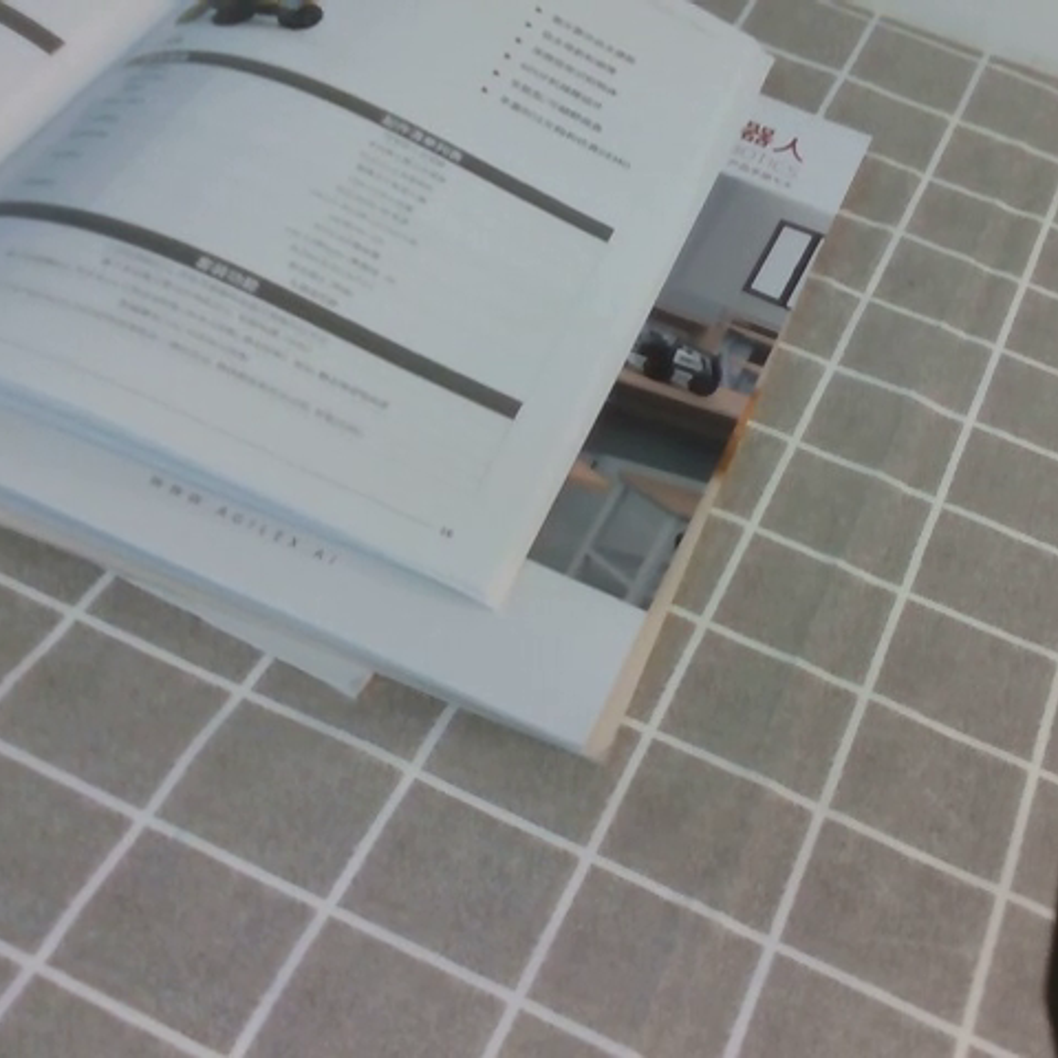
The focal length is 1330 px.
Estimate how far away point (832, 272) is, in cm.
47.0
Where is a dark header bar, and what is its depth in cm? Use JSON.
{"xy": [113, 230], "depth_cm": 38.7}
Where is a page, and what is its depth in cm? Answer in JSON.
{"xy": [338, 270], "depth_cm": 39.8}
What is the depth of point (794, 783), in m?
0.35
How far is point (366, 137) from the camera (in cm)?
43.1
